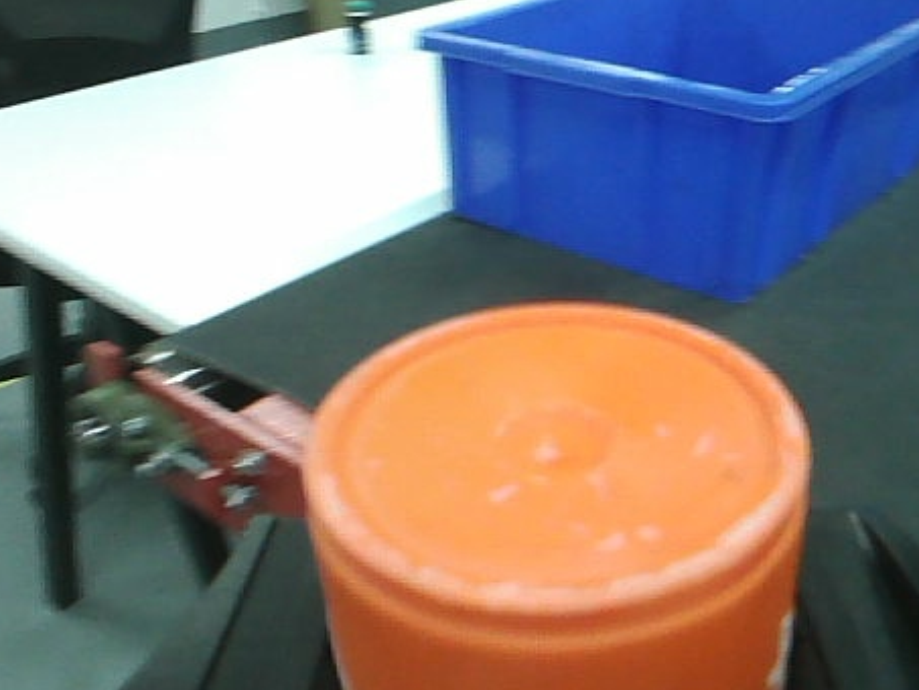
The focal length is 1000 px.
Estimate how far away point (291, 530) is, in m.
0.111
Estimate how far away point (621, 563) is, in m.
0.076
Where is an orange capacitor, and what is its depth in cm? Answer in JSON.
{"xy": [556, 544], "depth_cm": 7.8}
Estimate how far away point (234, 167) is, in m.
1.134
